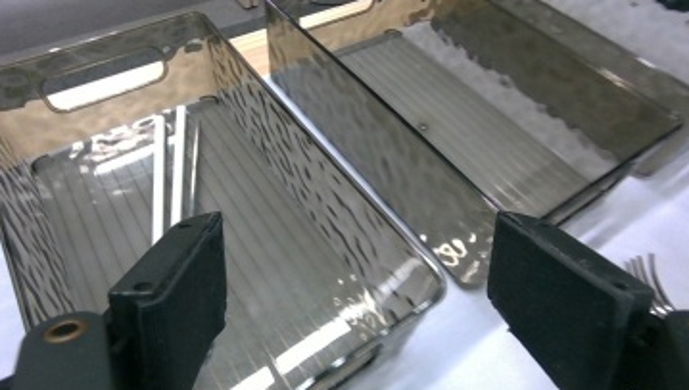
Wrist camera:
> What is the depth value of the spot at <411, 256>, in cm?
19.4 cm
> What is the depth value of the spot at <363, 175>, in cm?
30.8 cm
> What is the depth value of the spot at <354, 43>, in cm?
41.9 cm
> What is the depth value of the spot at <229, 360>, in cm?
22.2 cm
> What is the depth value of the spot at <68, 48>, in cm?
26.0 cm
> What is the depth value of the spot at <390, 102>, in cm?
36.6 cm
